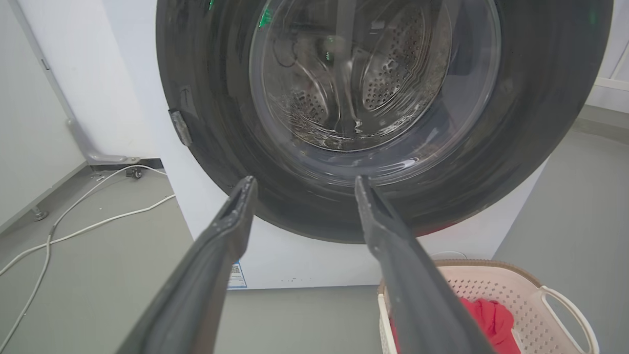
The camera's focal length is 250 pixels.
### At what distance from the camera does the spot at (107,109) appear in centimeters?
92.7

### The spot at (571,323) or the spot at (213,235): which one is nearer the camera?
spot at (213,235)

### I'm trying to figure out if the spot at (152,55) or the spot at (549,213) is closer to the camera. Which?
spot at (152,55)

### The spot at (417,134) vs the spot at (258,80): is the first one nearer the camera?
no

